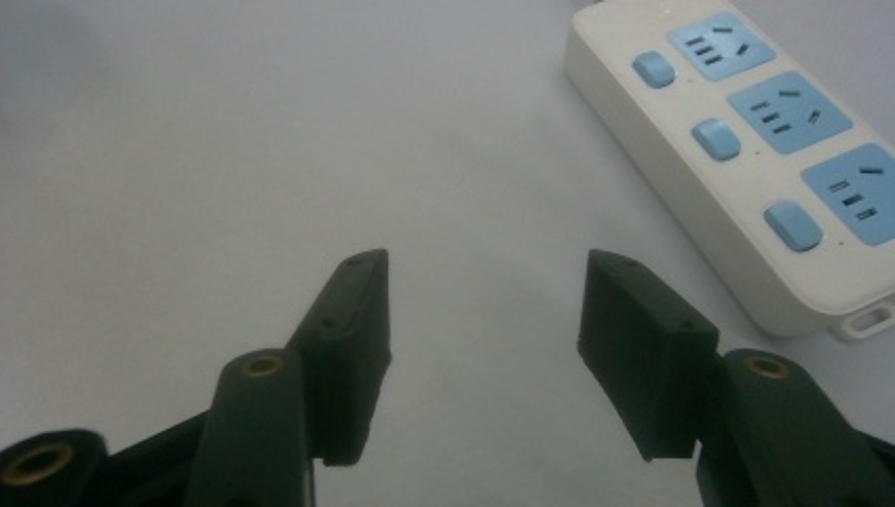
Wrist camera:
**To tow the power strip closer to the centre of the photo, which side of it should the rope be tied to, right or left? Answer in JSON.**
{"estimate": "left"}

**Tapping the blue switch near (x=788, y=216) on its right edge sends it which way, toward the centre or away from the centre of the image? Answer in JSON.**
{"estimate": "toward the centre"}

